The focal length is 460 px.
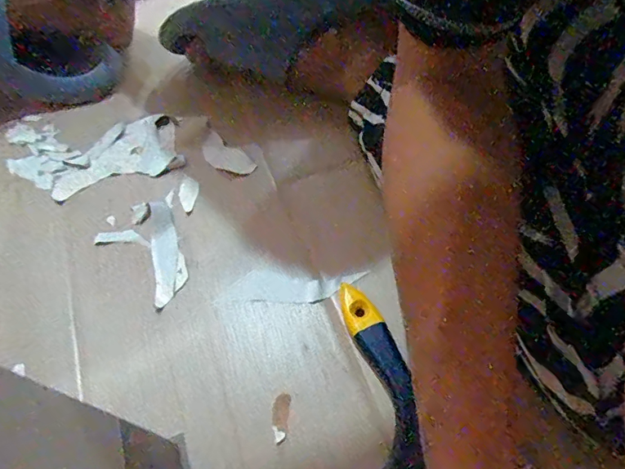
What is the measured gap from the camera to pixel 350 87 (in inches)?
17.30

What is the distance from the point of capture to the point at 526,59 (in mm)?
321

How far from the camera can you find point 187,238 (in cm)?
42.3

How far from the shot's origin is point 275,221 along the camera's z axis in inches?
17.05

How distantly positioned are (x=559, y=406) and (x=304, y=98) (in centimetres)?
33.5

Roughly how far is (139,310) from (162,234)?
0.073 metres

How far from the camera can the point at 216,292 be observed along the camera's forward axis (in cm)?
40.0

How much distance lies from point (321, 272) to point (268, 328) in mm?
65

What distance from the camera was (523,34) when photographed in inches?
12.44

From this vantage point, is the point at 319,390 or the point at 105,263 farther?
the point at 105,263

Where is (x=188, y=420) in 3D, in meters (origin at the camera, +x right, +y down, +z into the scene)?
(-0.091, 0.136, 0.340)

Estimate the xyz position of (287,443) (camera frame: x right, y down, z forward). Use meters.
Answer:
(-0.018, 0.149, 0.331)

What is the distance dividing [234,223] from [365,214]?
12.3cm

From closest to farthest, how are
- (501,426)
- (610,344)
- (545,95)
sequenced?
(610,344), (501,426), (545,95)

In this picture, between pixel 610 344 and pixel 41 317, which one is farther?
pixel 41 317

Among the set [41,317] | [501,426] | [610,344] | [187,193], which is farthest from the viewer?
[187,193]

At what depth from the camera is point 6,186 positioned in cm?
45.0

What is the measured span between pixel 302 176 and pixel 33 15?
28.0cm

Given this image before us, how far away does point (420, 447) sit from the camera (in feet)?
1.003

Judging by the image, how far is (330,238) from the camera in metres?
0.411

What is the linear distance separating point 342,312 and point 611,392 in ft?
0.609

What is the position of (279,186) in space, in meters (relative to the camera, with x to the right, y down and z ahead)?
(-0.033, -0.046, 0.448)

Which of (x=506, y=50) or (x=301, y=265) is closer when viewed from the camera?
(x=506, y=50)
